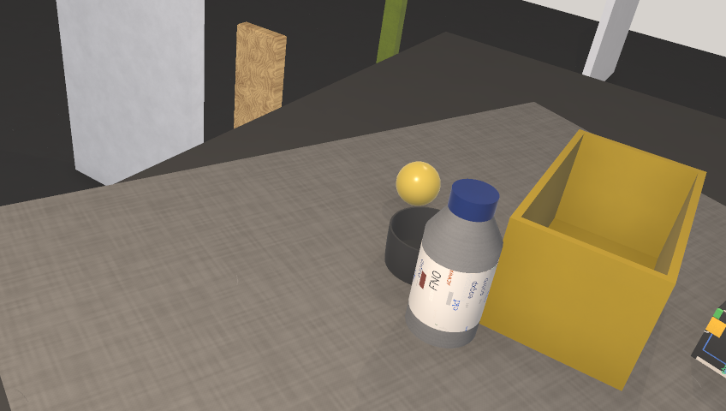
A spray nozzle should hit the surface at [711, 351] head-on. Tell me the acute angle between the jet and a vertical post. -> 90°
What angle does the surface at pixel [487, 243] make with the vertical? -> 30°
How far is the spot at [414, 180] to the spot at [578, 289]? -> 19 cm
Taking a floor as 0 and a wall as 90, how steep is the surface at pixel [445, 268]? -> 89°
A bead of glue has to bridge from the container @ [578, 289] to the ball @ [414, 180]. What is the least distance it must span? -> 9 cm
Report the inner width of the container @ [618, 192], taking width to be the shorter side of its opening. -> 9 cm
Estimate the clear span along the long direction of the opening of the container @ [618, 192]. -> 17 cm
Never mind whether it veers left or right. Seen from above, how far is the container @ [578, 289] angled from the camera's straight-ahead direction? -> 26°
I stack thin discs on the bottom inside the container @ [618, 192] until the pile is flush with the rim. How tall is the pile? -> 9 cm
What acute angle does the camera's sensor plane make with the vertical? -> 32°
